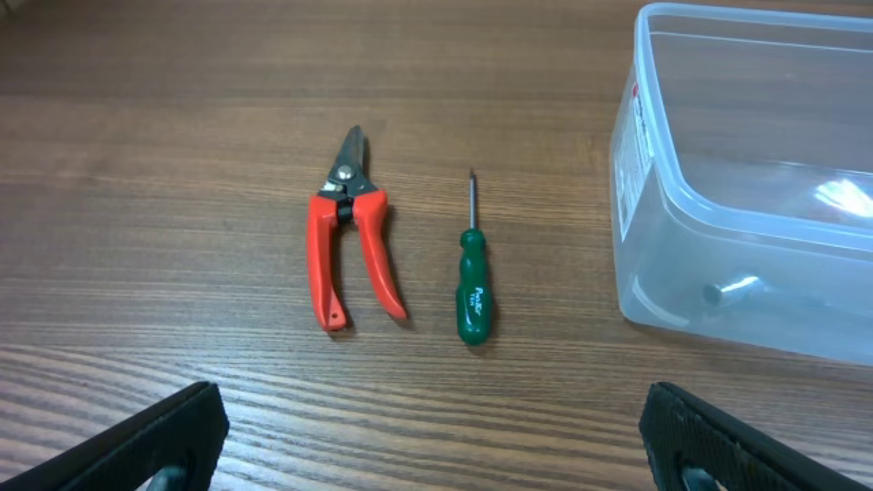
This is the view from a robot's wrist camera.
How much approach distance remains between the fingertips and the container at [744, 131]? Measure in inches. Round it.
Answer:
10 inches.
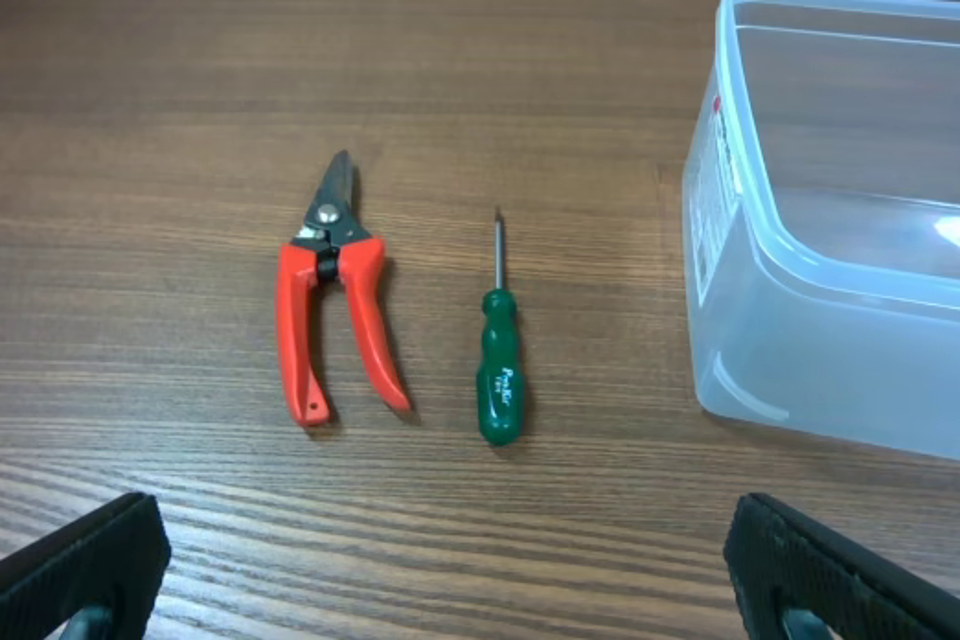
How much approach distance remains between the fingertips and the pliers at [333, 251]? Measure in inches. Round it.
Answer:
8 inches.
